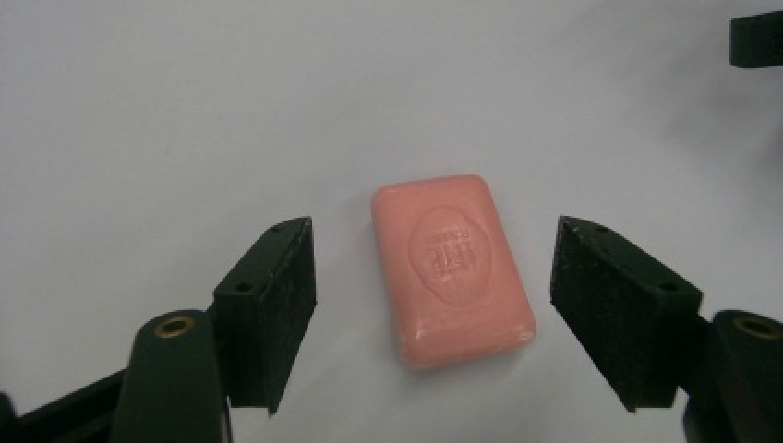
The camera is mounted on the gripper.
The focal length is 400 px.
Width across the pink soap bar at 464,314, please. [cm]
5.2
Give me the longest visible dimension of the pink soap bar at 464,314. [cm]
7.6
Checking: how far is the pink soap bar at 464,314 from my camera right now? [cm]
15.3
